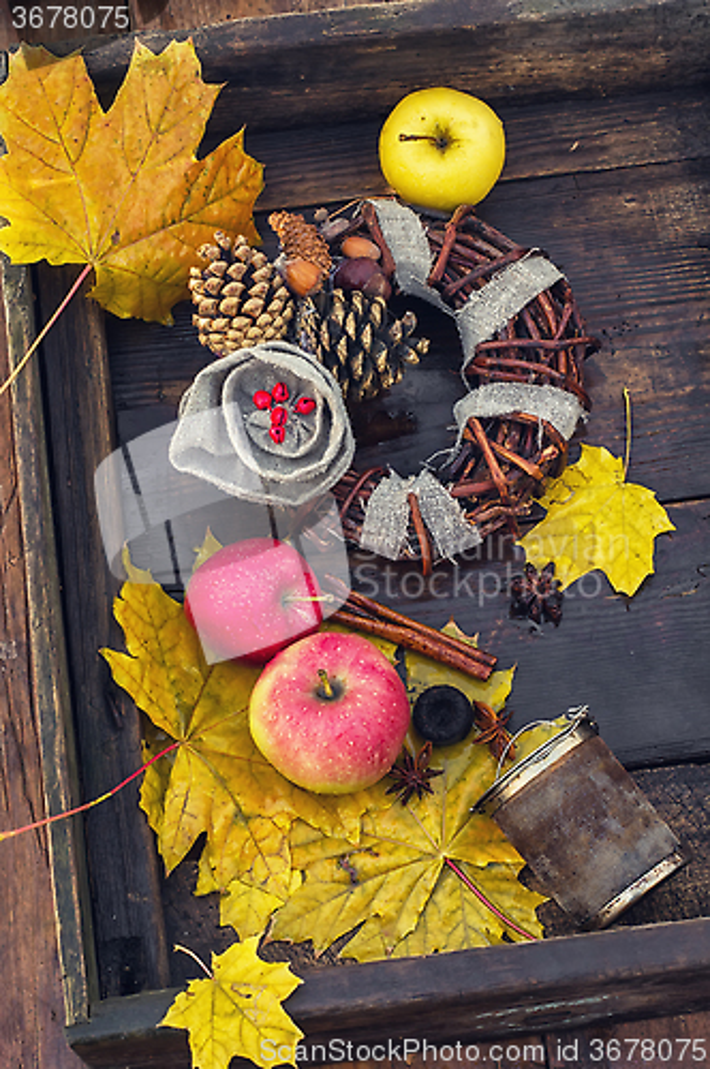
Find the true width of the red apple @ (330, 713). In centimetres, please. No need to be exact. I'd say 7cm.
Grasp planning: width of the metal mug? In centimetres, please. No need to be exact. Probably around 6cm.
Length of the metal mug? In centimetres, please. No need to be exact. Roughly 9cm at its longest.
